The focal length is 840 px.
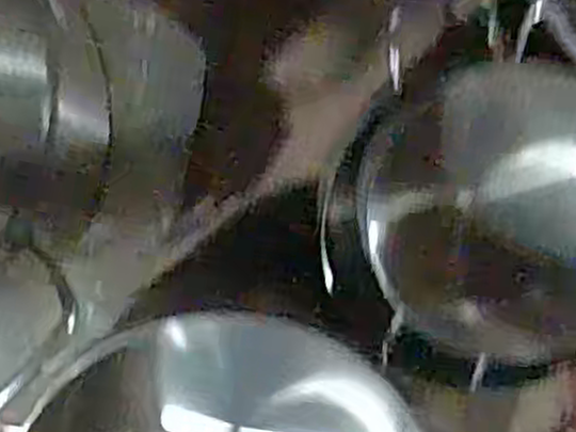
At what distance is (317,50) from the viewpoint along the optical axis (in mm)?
710

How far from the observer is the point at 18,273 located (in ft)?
1.685

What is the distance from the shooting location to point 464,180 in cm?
68.0

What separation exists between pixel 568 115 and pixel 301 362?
31.6 centimetres

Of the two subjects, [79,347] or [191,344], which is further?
[191,344]

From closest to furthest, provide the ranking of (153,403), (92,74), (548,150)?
(92,74) → (548,150) → (153,403)

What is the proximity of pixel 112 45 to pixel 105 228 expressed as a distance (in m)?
0.118

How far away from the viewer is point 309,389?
763mm

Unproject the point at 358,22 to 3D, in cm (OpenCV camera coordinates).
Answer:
(6.1, -16.6, 71.6)

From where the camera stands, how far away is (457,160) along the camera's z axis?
26.79 inches

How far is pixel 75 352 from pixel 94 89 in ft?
0.559

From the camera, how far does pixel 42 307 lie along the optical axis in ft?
1.739

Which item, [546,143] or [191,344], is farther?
[191,344]

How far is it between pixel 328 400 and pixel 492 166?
0.258 metres

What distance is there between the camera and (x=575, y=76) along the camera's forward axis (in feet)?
2.181

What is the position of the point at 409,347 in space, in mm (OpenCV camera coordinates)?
(89, 97, 617)

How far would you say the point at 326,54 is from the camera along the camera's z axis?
2.338 ft

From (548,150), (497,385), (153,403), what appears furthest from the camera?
(153,403)

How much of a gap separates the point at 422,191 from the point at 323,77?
5.14 inches

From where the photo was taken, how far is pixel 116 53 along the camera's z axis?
54.1cm

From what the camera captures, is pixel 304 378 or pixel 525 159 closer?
pixel 525 159

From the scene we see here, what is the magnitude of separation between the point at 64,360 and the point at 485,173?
0.356 m

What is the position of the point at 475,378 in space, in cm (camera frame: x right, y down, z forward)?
(13.8, 12.0, 61.5)
